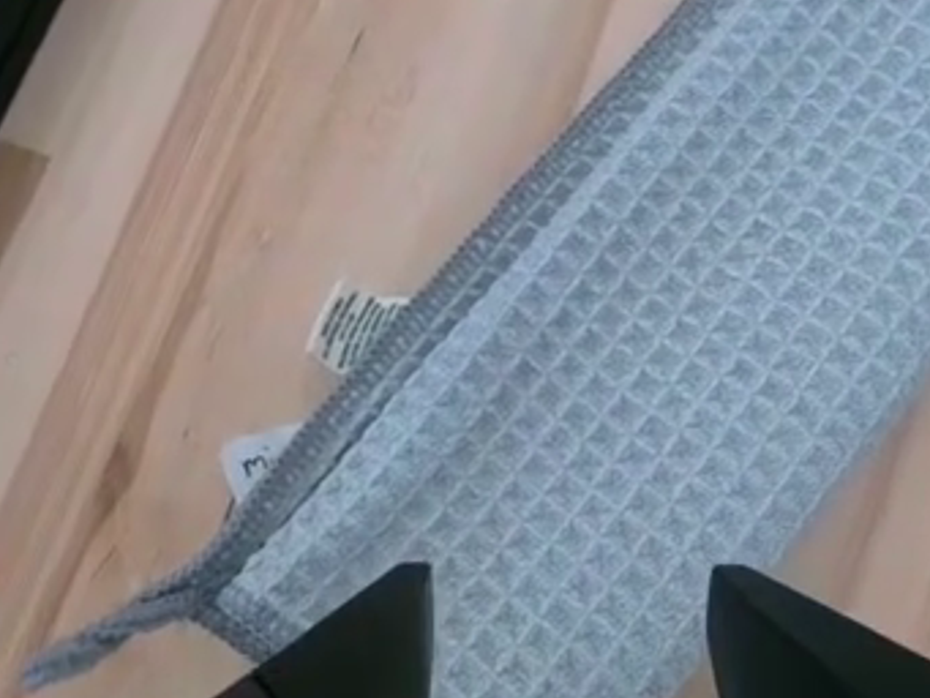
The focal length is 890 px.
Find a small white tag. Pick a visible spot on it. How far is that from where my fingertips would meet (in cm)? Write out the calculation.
Where the fingertips would meet: pixel (577, 613), depth ~ 11.0 cm
Small white tag: pixel (358, 314), depth ~ 19.4 cm
Forward = object depth - fingertip depth = 19.4 - 11.0 = 8.4 cm
Right of the fingertips ~ -4.0 cm
Down from the fingertips ~ -5.1 cm
Total distance = sqrt(forward**2 + right**2 + down**2) = sqrt(8.4**2 + (-4.0)**2 + (-5.1)**2) = 10.6 cm
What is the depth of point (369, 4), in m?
0.207
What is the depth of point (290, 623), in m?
0.162
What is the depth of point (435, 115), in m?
0.201
